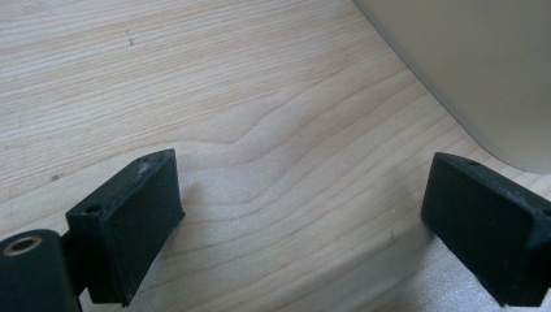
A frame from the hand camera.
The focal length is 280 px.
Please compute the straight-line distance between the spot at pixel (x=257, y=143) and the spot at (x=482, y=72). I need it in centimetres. 10.1
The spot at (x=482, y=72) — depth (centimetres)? 12.0
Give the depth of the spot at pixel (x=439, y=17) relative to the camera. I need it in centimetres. 13.1
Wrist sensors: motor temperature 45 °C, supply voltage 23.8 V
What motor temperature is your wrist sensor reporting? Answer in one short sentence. The motor temperature is 45 °C.
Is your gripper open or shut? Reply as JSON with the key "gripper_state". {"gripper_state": "open"}
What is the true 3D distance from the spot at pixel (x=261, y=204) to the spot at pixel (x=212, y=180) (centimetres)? 2.1
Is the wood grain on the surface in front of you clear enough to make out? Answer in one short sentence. Yes, the wood grain is clearly visible.
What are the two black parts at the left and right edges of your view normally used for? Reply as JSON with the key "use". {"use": "gripping and holding objects"}
